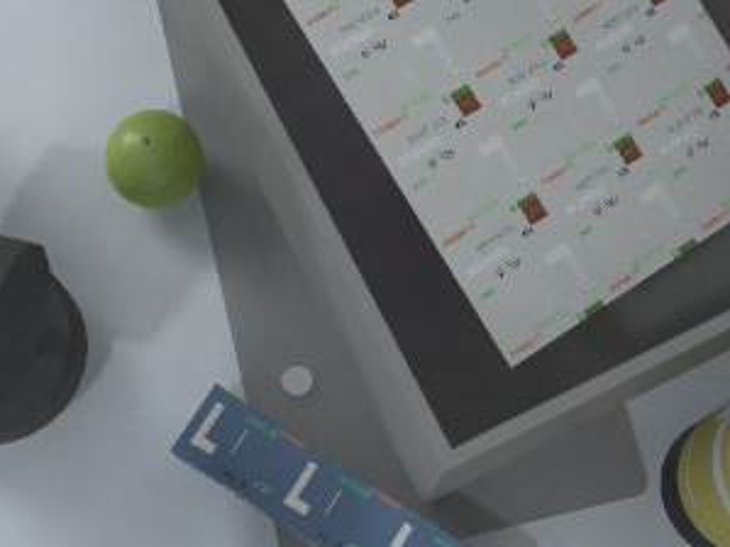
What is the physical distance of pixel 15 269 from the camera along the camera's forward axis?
0.605 m

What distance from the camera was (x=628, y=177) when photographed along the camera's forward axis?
0.653 metres

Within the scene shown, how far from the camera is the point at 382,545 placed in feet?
2.222

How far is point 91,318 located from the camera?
0.750m

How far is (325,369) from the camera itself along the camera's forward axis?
742 mm

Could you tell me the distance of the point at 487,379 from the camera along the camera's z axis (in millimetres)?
738
